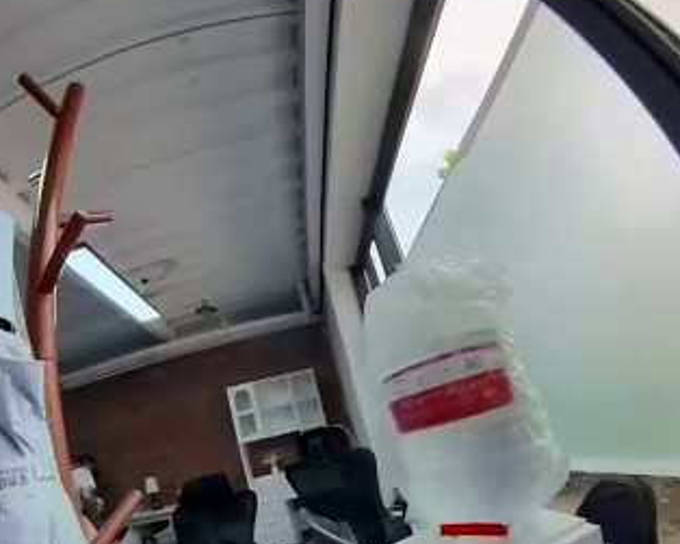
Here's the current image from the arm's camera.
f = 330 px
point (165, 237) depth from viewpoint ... 8.4 feet
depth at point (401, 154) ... 6.5 feet
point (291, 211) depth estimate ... 9.2 feet
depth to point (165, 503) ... 9.4 feet
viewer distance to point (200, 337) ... 12.1 feet
